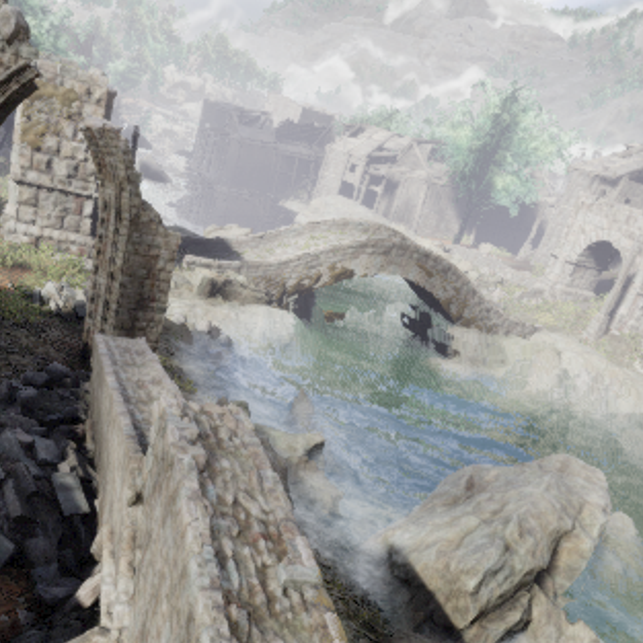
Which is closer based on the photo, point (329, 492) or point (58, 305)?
point (329, 492)

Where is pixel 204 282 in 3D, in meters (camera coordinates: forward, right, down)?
(26.46, -4.71, -1.41)

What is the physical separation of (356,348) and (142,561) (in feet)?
86.7

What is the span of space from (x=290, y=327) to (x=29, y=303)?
12545 mm

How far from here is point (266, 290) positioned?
29.7 m

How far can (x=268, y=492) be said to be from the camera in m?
4.92

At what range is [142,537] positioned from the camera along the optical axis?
5601 mm

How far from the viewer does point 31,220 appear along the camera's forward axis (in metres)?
23.8

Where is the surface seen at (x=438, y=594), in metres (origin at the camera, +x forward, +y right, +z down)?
(10.79, 2.00, 4.70)

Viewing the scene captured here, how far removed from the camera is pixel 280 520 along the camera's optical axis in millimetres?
4558

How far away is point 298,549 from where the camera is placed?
14.1 ft

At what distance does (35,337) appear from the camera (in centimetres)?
1579

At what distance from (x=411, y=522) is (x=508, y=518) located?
2544mm

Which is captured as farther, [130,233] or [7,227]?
[7,227]

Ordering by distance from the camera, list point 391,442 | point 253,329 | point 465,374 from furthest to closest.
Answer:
1. point 465,374
2. point 253,329
3. point 391,442

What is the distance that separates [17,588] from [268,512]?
14.5 feet

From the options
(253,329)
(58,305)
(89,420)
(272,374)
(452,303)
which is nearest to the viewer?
(89,420)

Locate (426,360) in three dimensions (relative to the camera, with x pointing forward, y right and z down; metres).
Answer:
(32.39, 5.01, 2.07)

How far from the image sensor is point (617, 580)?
16.5m

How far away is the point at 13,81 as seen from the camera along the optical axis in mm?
12910

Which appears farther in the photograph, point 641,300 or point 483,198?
point 483,198

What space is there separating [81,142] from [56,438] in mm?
15944

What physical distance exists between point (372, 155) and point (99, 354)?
2792 inches
